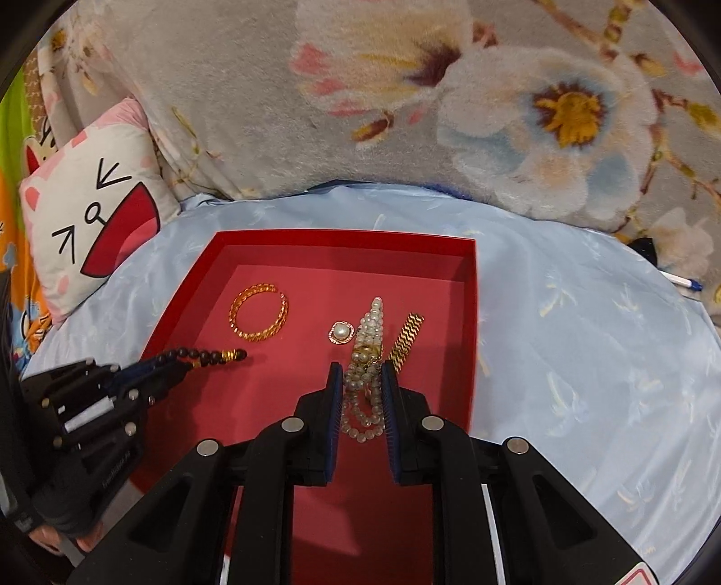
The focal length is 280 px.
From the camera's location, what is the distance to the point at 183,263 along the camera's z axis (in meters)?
0.31

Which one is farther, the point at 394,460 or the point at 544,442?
the point at 544,442

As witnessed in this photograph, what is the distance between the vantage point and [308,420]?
3.22 inches

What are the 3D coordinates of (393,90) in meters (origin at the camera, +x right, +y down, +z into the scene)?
(0.028, -0.194, 0.199)

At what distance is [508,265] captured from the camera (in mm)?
215

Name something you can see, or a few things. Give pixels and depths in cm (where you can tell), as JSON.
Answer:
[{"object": "gold watch band", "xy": [406, 342]}, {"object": "round pearl pendant", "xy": [341, 333], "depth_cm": 21.4}, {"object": "multi-strand white pearl bracelet", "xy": [367, 360]}]

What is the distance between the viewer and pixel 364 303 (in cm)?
22.8

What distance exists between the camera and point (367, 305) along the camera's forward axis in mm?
227

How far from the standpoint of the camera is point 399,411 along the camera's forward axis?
86 millimetres

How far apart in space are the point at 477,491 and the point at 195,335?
26.2cm

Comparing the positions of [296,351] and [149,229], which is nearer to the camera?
[296,351]

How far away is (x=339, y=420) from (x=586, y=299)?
8.80 inches

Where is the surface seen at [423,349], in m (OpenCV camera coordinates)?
(0.045, 0.034, 0.197)

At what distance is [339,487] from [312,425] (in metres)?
0.11

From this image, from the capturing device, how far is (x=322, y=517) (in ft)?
0.46

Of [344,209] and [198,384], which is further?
[344,209]

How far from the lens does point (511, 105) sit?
0.17m

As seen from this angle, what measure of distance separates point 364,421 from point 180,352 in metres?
0.13
